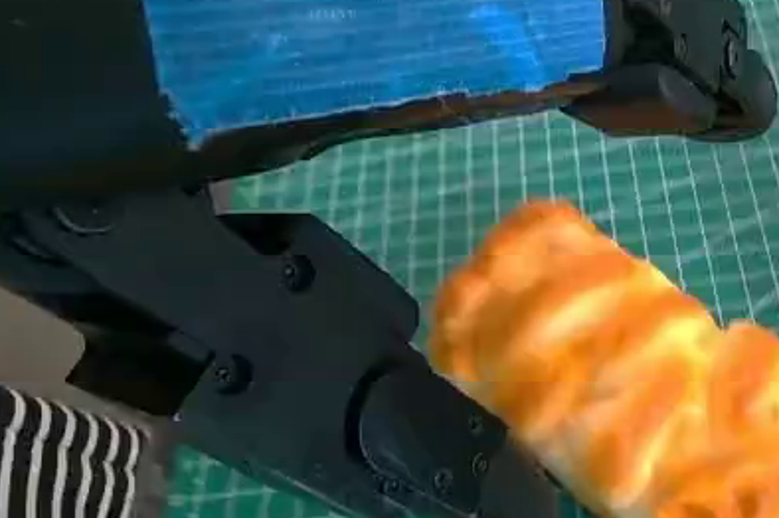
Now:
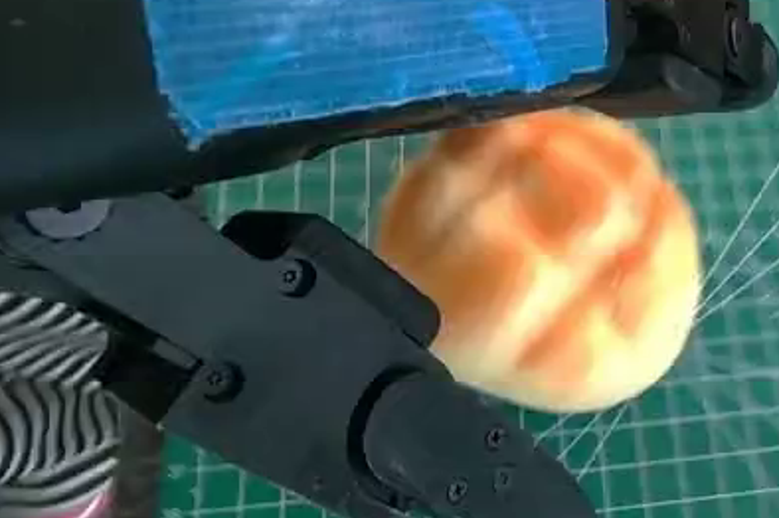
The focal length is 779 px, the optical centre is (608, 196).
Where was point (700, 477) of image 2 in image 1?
out of view
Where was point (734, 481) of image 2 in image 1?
out of view
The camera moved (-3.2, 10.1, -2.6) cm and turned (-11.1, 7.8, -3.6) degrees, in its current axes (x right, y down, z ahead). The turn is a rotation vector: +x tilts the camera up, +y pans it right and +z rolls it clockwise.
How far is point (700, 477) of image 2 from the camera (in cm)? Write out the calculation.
Match in image 1: out of view, so can't triangulate
Depth ≈ 18.6 cm
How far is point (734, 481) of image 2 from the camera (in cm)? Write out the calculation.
Match in image 1: out of view, so can't triangulate
Depth ≈ 18.6 cm
